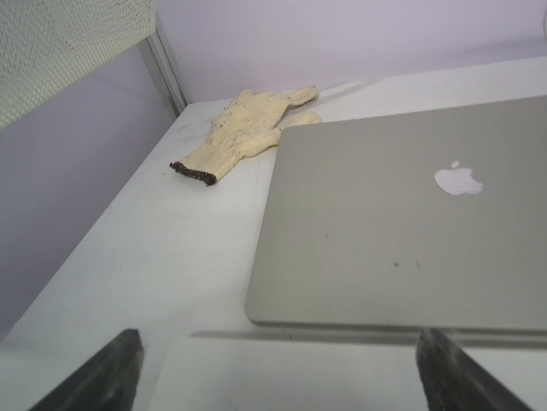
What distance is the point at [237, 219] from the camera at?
27.1 cm
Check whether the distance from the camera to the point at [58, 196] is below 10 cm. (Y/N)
N
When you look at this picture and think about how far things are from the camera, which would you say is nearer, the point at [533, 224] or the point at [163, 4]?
the point at [533, 224]
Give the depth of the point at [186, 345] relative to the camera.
19.7 cm
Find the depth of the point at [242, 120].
38.8 cm
